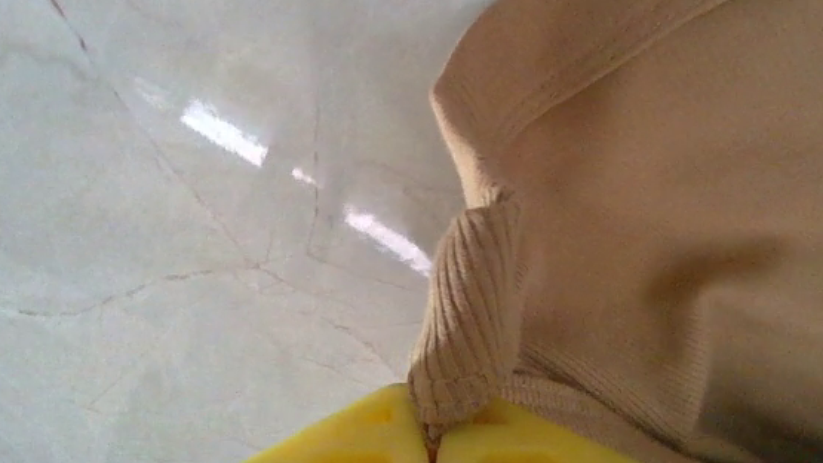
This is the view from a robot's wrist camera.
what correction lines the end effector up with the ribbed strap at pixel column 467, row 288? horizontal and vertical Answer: 0.5 centimetres right / 2.4 centimetres up
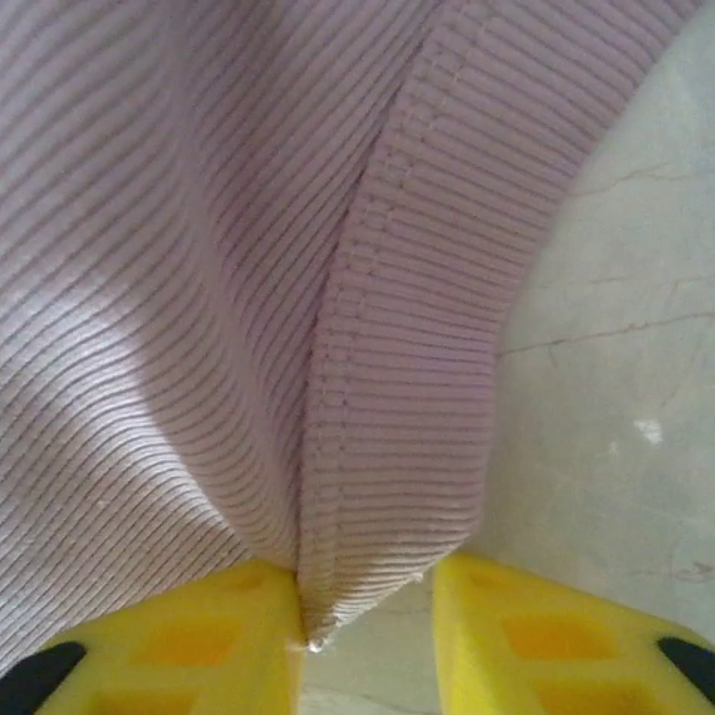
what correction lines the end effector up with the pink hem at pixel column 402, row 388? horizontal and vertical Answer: 0.5 centimetres right / 3.3 centimetres up
